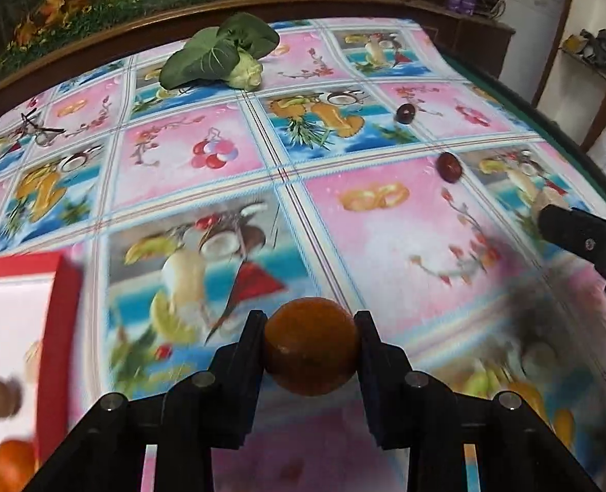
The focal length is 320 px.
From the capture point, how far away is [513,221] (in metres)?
0.199

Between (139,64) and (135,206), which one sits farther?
(139,64)

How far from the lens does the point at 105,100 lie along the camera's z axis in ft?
1.031

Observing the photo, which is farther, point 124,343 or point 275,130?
point 275,130

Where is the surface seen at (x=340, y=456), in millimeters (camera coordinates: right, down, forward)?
(16, 91, 115)

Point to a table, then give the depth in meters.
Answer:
(566, 142), 0.275 meters

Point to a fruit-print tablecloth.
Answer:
[221, 219]

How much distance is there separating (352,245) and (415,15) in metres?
1.301

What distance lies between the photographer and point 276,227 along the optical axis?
192 mm

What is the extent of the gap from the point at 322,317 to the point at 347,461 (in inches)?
2.86

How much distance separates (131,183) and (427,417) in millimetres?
244

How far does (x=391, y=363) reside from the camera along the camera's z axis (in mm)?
87

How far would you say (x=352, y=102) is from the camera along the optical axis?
11.63 inches

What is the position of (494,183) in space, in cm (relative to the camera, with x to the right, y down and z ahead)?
(15.8, -5.1, 22.5)

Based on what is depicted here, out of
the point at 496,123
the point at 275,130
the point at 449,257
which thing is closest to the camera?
the point at 449,257

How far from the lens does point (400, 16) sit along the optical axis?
39.14 inches

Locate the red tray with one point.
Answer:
(57,327)

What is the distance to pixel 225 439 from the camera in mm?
66

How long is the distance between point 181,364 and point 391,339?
0.341 ft

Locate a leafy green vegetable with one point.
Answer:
(221,52)

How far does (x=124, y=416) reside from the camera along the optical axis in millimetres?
65
